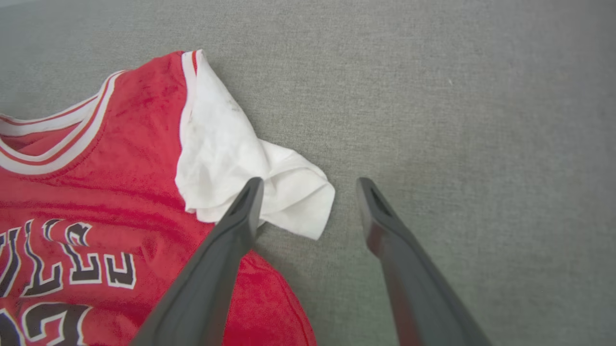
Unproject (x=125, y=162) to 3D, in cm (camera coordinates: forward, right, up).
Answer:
(17.0, -13.4, 0.6)

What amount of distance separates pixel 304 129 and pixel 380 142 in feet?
0.173

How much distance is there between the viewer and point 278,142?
0.165 metres

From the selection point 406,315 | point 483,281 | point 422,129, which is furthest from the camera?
point 422,129

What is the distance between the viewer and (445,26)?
0.182m

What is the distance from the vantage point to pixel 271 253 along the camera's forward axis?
0.478 feet

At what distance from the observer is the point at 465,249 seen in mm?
134

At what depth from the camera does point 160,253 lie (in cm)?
14.6

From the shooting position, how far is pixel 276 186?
5.63 inches

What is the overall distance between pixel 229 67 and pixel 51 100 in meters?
0.187

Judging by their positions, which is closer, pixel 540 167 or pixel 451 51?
pixel 540 167

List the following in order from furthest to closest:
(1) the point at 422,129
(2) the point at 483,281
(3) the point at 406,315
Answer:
(1) the point at 422,129, (2) the point at 483,281, (3) the point at 406,315

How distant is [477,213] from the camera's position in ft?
0.452

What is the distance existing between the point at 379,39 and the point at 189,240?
203 mm

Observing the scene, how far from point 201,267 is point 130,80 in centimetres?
19.0

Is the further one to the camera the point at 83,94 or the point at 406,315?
the point at 83,94

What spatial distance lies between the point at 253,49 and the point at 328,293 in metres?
0.193

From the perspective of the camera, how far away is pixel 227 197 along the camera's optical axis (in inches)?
5.66

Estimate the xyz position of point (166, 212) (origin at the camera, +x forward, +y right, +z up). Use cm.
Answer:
(15.5, -9.3, -2.8)

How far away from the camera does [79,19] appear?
0.844 ft

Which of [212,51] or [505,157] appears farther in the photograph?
[212,51]

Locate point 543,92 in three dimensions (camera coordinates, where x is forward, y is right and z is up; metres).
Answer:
(0.155, 0.163, 0.054)

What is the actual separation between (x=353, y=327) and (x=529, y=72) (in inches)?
8.23
